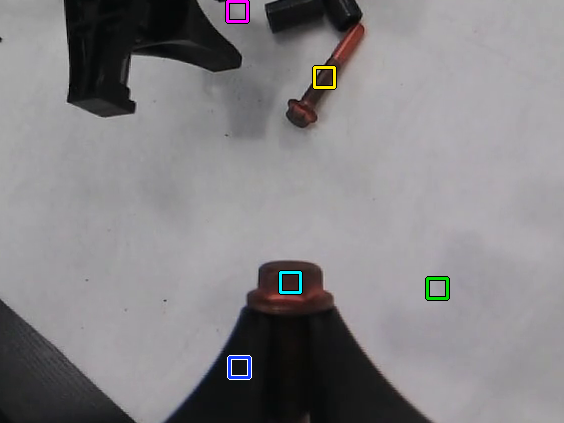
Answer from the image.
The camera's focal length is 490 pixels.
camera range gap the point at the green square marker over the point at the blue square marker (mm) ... 199
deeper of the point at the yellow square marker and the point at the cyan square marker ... point at the yellow square marker
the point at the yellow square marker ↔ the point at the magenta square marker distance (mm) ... 76
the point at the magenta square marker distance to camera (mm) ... 315
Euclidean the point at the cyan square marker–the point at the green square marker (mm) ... 205
